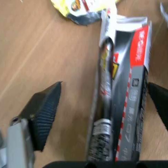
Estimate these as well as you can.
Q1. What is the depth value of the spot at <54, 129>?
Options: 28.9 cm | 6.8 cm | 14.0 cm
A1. 14.0 cm

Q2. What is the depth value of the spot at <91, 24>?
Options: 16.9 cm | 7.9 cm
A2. 16.9 cm

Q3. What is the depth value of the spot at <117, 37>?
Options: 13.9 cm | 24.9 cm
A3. 13.9 cm

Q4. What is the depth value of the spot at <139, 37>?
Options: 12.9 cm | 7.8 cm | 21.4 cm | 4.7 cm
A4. 12.9 cm

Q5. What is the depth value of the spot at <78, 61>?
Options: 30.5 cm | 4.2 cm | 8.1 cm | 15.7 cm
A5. 15.7 cm

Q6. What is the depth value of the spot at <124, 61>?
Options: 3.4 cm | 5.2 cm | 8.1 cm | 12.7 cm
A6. 12.7 cm

